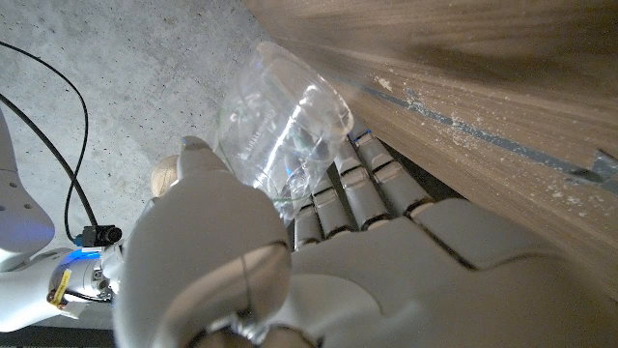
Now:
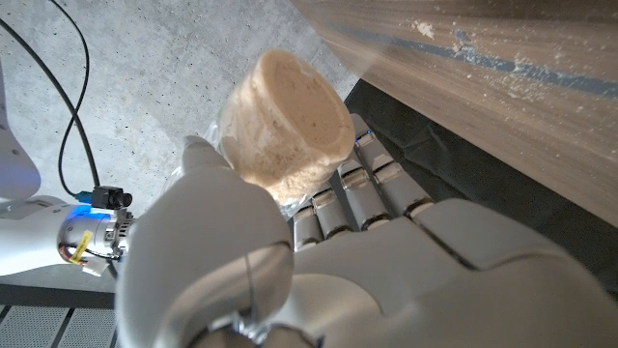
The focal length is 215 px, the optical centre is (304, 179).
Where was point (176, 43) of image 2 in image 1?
[163, 72]
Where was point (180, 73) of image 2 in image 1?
[165, 100]
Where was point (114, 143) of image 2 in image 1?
[89, 165]
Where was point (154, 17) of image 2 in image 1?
[144, 48]
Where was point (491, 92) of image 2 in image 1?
[440, 138]
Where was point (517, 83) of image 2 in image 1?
[457, 134]
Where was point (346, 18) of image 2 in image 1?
[322, 64]
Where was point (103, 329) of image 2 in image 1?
out of view
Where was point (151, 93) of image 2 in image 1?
[134, 117]
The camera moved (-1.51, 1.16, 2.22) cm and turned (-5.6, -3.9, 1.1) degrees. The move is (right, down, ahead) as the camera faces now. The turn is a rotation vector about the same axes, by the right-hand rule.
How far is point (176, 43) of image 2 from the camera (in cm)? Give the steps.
Same point in image 1: (163, 72)
Lens distortion: small, but non-square pixels can throw off triangulation
Depth by eye ≈ 67.6 cm
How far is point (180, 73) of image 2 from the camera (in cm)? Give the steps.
Same point in image 1: (165, 100)
Lens distortion: small, but non-square pixels can throw off triangulation
Depth by eye ≈ 72.2 cm
